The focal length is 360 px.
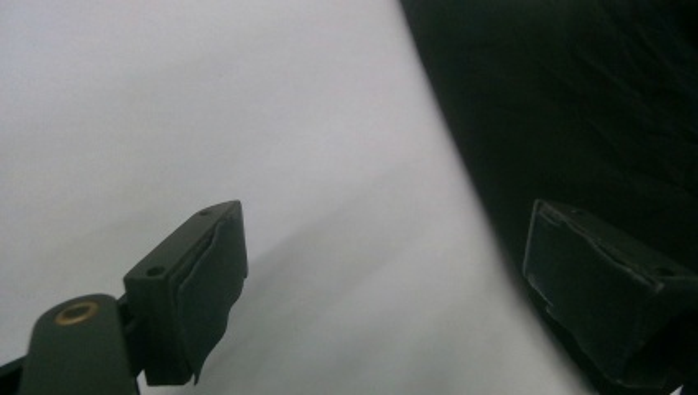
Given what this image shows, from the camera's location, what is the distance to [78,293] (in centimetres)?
11.1

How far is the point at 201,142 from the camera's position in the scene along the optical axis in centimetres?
14.1

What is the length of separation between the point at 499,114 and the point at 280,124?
109 millimetres

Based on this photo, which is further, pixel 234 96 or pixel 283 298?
pixel 234 96

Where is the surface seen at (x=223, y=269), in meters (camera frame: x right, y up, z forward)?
(-0.029, -0.016, 0.082)

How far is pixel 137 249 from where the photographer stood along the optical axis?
0.120 meters

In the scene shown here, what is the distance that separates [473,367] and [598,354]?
0.069 meters

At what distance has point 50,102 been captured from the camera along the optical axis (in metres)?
0.132

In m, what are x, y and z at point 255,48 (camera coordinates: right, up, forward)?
(-0.043, 0.069, 0.165)

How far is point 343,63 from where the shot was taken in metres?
0.175

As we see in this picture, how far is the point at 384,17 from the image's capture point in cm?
19.5

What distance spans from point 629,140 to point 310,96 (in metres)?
0.172

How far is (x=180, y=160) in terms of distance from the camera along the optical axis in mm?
136

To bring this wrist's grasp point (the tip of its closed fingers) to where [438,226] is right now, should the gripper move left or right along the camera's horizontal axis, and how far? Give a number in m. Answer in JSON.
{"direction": "right", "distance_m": 0.028}

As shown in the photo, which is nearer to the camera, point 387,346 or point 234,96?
point 387,346

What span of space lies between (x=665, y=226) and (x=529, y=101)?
3.66 inches

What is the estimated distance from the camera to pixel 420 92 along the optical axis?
0.179m

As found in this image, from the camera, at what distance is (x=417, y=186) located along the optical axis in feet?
0.516

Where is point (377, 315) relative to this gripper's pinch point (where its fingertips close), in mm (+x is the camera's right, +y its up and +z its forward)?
(1, -36, 18)

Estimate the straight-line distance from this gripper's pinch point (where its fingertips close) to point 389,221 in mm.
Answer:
35

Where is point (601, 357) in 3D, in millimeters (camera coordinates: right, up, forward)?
(50, -32, 70)

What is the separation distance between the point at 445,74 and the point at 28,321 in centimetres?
19.6

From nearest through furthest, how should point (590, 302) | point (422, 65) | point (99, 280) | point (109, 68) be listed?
point (590, 302), point (99, 280), point (109, 68), point (422, 65)

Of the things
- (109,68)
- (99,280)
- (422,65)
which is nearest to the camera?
(99,280)

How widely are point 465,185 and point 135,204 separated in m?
0.135

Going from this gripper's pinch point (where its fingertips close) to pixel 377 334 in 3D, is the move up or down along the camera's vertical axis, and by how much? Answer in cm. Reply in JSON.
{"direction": "down", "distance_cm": 4.2}
